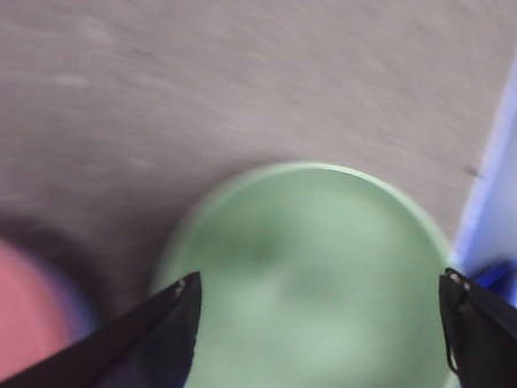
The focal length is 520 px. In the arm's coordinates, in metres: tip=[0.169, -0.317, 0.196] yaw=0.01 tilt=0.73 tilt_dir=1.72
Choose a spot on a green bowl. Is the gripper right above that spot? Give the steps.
Green bowl: pixel (321, 360)
Where the gripper would land: (362, 341)
Error right in the image ≈ -0.024 m
Error up in the image ≈ -0.010 m
Image right, in the arm's axes = (cos(yaw), sin(yaw)) = (cos(0.01), sin(0.01)) = (1.000, 0.010)
Image up, in the arm's axes = (-sin(yaw), cos(yaw)) = (-0.010, 1.000)
Move = error right * image right + error up * image up = -0.024 * (1.000, 0.010) + (-0.010) * (-0.010, 1.000) = (-0.024, -0.010) m
Target = tip + move = (0.169, -0.317) + (-0.024, -0.010) = (0.145, -0.327) m
Distance to move = sqrt((-0.024)^2 + (-0.010)^2) = 0.026 m
Lined up (within 0.02 m)? 0.026 >= 0.02, so no
